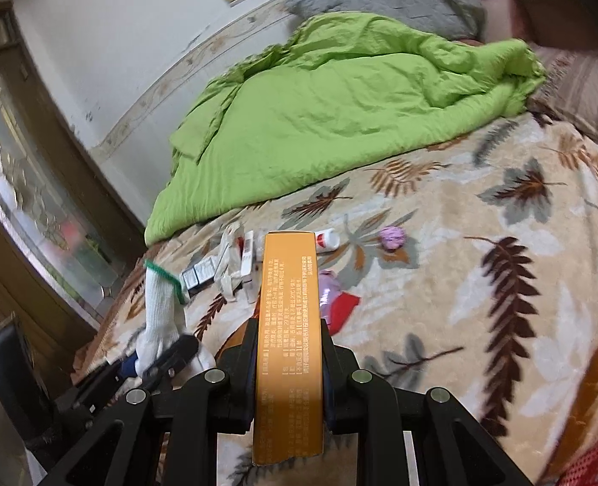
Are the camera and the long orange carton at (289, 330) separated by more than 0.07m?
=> Yep.
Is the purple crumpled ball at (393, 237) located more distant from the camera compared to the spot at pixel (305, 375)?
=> Yep.
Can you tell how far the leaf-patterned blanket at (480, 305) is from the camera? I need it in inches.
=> It's about 7.3in away.
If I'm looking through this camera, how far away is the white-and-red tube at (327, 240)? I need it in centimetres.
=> The white-and-red tube at (327, 240) sits about 34.2cm away.
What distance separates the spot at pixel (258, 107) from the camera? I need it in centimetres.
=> Maybe 65.0cm.
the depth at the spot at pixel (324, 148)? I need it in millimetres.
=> 576mm or so.
